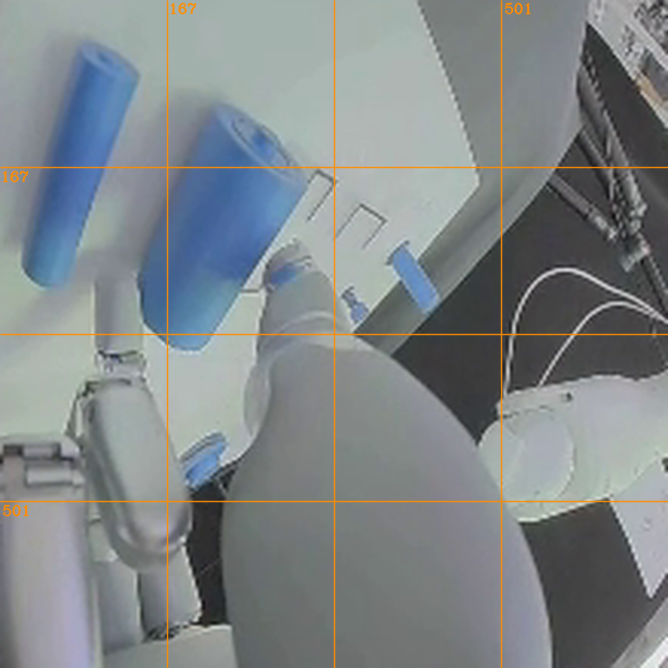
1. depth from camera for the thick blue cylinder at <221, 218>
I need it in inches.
4.2 inches.
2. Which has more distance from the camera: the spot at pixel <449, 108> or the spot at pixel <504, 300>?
The spot at pixel <504, 300>.
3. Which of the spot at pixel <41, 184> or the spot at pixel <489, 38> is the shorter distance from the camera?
The spot at pixel <41, 184>.
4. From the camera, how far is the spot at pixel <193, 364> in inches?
8.6 inches.
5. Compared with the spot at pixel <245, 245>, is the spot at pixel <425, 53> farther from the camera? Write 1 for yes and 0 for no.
1
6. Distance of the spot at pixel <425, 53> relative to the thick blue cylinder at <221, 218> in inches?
4.8 inches.
